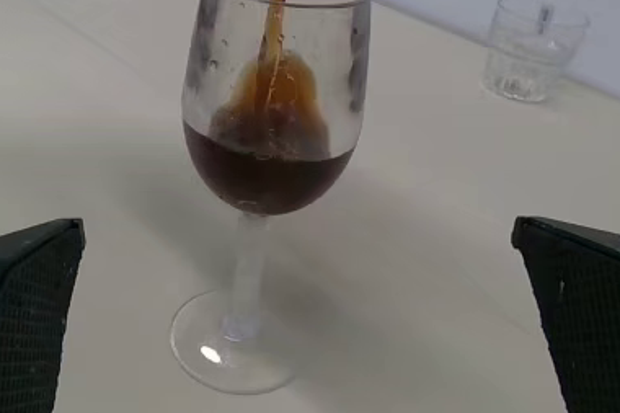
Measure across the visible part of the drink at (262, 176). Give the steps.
Real size ≈ 5.6 cm
Endpoints: (195, 165), (330, 187)
Apparent size = sqrt((330 - 195)^2 + (187 - 165)^2) = 137 px
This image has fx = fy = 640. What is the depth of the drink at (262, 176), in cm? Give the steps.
Depth = focal length * real size / apparent size = 640 * 5.6 / 137 = 26.2 cm
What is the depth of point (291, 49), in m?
0.23
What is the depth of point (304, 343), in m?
0.32
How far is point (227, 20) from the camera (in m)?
0.23
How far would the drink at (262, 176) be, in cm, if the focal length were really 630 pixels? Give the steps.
Depth = focal length * real size / apparent size = 630 * 5.6 / 137 = 25.8 cm
